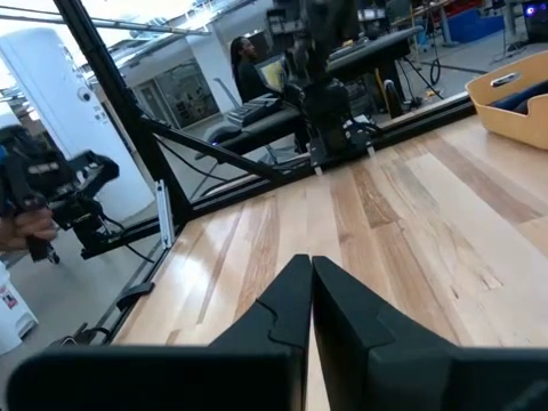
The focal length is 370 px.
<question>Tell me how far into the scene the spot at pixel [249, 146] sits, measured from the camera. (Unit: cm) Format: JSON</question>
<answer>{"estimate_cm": 117}</answer>
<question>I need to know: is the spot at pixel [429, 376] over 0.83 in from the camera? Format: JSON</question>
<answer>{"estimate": true}</answer>
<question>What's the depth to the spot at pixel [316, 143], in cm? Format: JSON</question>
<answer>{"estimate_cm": 80}</answer>
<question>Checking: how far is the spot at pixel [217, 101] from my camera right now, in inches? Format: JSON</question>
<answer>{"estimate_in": 208}</answer>
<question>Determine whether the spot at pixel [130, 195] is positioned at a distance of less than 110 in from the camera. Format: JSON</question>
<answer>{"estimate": false}</answer>
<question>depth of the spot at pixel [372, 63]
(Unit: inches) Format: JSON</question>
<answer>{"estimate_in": 46}</answer>
